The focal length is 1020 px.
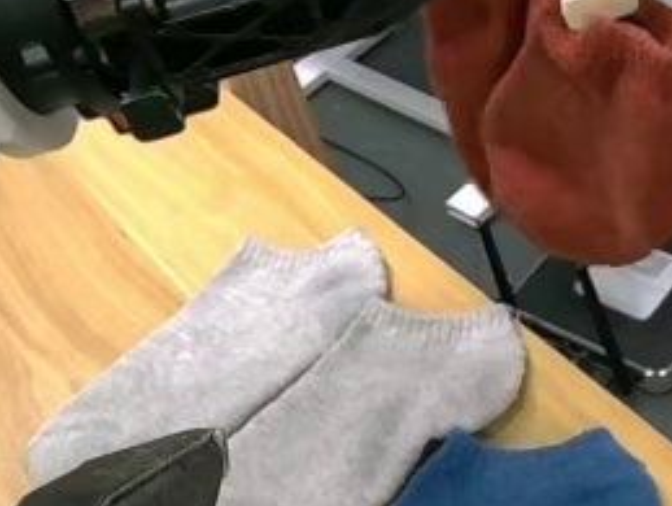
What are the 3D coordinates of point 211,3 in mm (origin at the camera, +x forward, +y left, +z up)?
(224, 25, 51)

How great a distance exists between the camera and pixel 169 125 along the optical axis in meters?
0.25

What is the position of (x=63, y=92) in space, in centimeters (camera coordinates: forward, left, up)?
(24.3, 6.0, 3.5)

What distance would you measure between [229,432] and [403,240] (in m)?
0.12

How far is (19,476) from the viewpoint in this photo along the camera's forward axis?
0.46 metres

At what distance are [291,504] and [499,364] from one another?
0.10 meters

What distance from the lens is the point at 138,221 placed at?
0.56 meters

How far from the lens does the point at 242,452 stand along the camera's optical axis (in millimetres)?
413

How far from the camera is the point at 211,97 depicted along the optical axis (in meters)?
0.25

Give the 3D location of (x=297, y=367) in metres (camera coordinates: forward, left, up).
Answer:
(0.438, 0.016, -0.050)

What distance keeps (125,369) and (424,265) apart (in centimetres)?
14.2

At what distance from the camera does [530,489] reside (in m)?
0.36

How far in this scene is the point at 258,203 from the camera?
543 millimetres

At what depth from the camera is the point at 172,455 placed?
9.5 centimetres

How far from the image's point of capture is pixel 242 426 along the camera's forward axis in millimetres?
430
